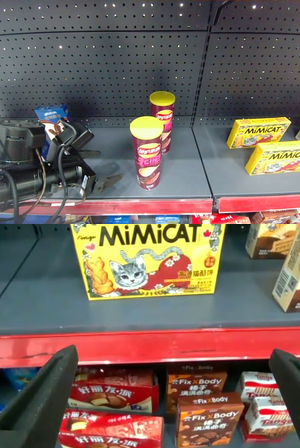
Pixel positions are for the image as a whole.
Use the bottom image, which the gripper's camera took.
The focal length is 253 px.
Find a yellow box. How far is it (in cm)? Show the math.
Location: (143, 258)
Endpoints: (77, 262), (219, 262)
Apparent size = 219 − 77 = 142 px
Actual size ≈ 18.6 cm
Distance from the camera = focal length × actual size / apparent size = 253 × 18.6 / 142 = 33.1 cm
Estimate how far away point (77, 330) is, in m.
0.316
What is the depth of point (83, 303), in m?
0.350
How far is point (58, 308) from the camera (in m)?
0.339
